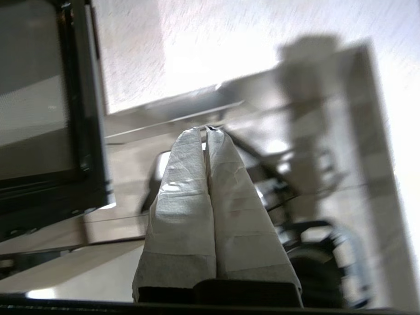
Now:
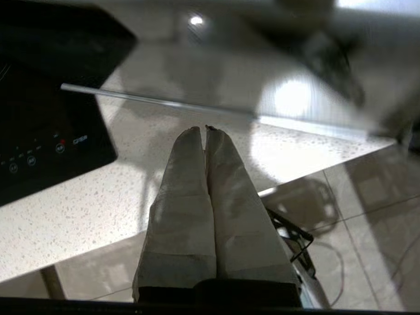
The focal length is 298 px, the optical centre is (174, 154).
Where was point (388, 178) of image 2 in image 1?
hidden
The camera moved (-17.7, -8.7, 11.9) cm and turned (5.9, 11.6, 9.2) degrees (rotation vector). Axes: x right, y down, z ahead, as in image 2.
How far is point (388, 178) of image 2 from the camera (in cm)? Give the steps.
Same point in image 1: hidden, so can't triangulate
Depth: about 107.9 cm
